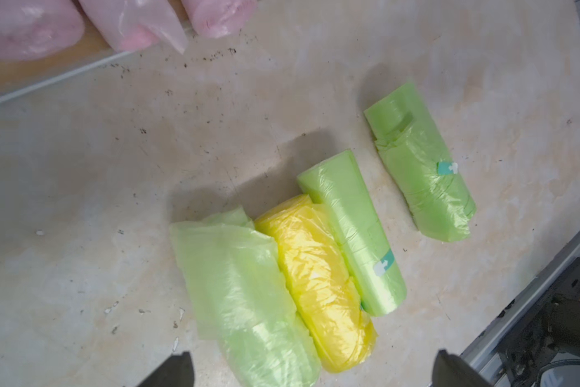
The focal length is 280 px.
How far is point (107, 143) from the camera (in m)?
0.193
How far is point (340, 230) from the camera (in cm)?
21.4
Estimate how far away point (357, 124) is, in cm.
26.7
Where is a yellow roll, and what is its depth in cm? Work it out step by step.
Pixel: (321, 288)
Edges: (283, 202), (360, 362)
Apparent size = sqrt((360 - 283)**2 + (362 - 202)**2) = 178 px
Actual size ~ 12.9 cm
Depth = focal length * actual size / apparent size = 280 * 12.9 / 178 = 20.3 cm
